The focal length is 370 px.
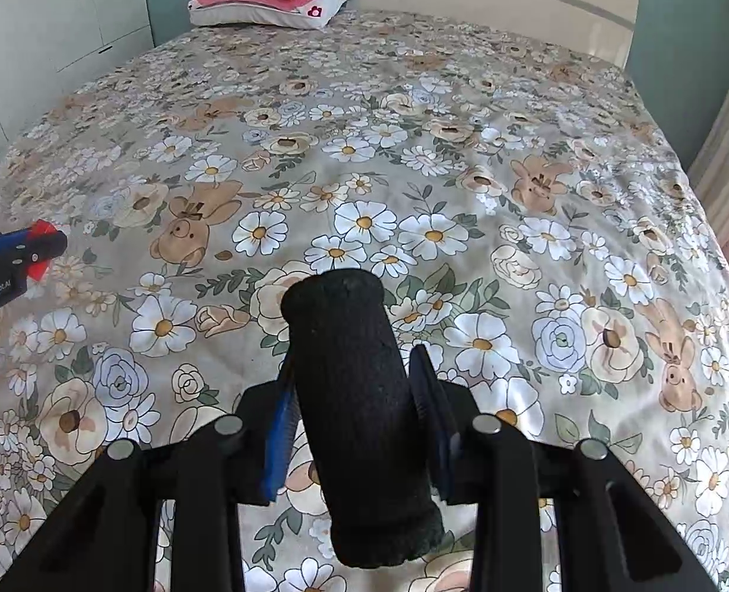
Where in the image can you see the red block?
(41, 231)

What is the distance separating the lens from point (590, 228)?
43.6 centimetres

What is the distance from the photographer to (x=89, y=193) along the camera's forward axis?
447 millimetres

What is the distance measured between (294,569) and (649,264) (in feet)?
1.777

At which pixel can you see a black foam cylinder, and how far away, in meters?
(357, 403), 0.091 meters

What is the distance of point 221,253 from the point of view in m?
0.380

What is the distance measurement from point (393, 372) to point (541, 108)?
0.834 metres

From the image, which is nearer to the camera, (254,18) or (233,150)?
(233,150)

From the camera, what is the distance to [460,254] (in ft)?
1.291

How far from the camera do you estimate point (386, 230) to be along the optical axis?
0.412 m

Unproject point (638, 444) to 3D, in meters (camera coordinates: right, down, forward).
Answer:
(0.263, 0.149, 0.256)

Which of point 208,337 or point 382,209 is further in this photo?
point 382,209

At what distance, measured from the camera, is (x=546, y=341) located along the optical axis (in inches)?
12.94

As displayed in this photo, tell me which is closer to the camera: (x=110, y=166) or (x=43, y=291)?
(x=43, y=291)

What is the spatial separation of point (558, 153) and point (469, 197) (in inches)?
10.36

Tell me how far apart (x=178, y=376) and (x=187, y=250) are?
156 millimetres

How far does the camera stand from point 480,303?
35.3 centimetres

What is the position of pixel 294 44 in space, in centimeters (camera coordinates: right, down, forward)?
(-20.7, -74.2, 88.1)

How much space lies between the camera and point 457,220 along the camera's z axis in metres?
0.428
